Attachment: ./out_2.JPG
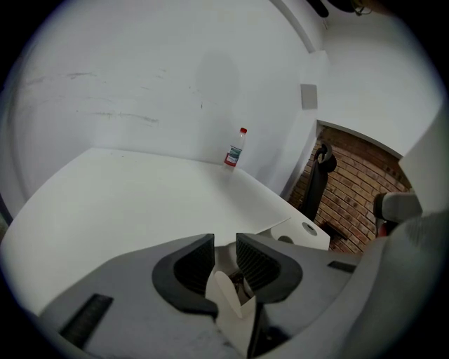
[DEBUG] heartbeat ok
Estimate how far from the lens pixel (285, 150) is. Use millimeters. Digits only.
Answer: 924
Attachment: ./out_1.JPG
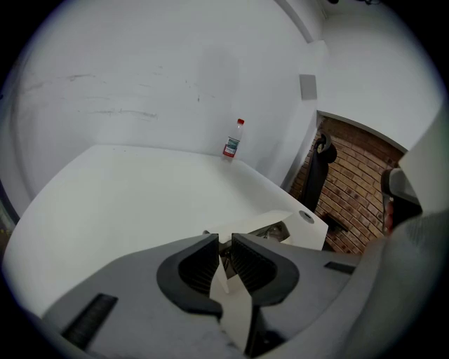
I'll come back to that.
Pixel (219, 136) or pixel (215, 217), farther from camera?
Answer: pixel (219, 136)
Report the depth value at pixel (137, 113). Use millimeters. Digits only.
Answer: 327
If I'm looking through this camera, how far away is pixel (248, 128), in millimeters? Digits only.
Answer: 641
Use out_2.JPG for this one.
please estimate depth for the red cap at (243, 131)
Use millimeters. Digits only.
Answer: 490
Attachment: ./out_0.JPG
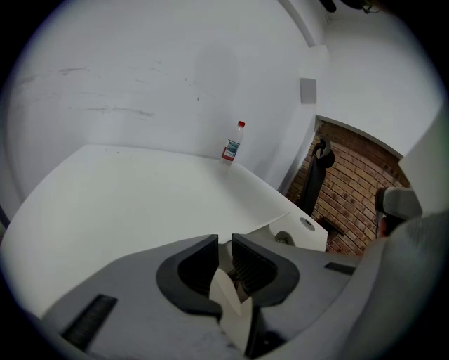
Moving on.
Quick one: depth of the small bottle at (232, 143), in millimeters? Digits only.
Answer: 494
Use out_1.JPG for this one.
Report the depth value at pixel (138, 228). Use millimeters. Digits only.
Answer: 132
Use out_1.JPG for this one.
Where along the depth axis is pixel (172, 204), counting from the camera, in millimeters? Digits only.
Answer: 203
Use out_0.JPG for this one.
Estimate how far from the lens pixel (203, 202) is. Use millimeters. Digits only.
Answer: 246
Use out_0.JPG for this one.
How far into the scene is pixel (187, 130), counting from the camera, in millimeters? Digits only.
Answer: 451
